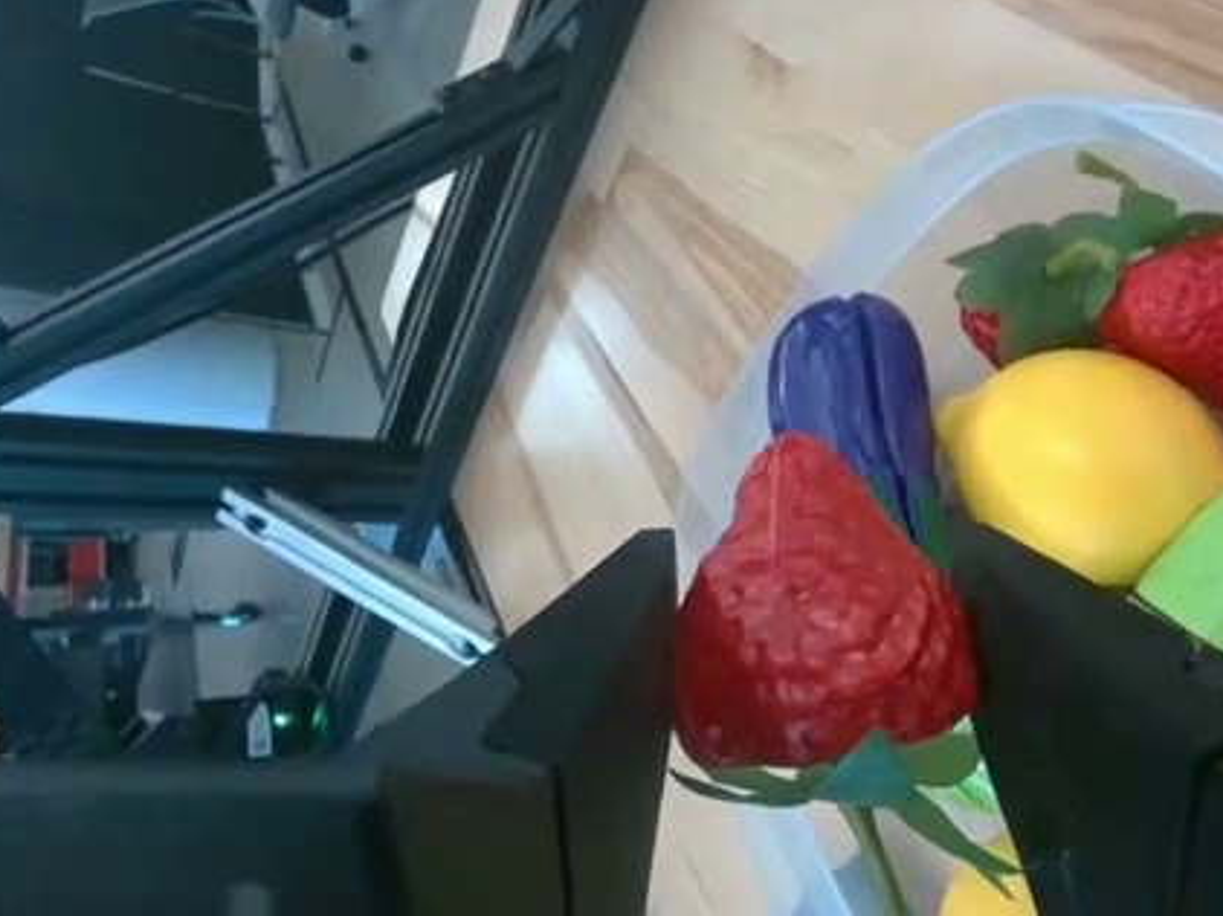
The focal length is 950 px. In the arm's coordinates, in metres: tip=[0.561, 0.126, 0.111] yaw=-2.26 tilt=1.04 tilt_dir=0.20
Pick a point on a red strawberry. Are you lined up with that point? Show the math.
Red strawberry: at (807, 610)
Going straight down, the gripper lands at: (817, 560)
Gap right in the picture ~ 0.010 m
Gap up in the picture ~ -0.006 m
Picture right, in the arm's axes = (cos(yaw), sin(yaw)) = (cos(-2.26), sin(-2.26)) = (-0.636, -0.772)
Picture up, in the arm's axes = (-sin(yaw), cos(yaw)) = (0.772, -0.636)
Move = gap right * picture right + gap up * picture up = 0.010 * (-0.636, -0.772) + (-0.006) * (0.772, -0.636) = (-0.011, -0.004) m
Goal = tip + move = (0.561, 0.126) + (-0.011, -0.004) = (0.550, 0.122) m
Distance to move = sqrt((-0.011)**2 + (-0.004)**2) = 0.012 m
Lined up (within 0.02 m)? 0.012 < 0.02, so yes
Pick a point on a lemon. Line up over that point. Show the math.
Lemon: at (1091, 462)
Going straight down, the gripper lands at: (817, 560)
Gap right in the picture ~ -0.007 m (measured in the arm's xy plane; from this camera angle, the point appears right of the landing spot)
Gap up in the picture ~ 0.018 m
Picture right, in the arm's axes = (cos(yaw), sin(yaw)) = (cos(-2.26), sin(-2.26)) = (-0.636, -0.772)
Picture up, in the arm's axes = (-sin(yaw), cos(yaw)) = (0.772, -0.636)
Move = gap right * picture right + gap up * picture up = -0.007 * (-0.636, -0.772) + 0.018 * (0.772, -0.636) = (0.018, -0.006) m
Goal = tip + move = (0.561, 0.126) + (0.018, -0.006) = (0.579, 0.120) m
Distance to move = sqrt(0.018**2 + (-0.006)**2) = 0.019 m
Lined up before the move (within 0.02 m)? 0.019 < 0.02, so yes
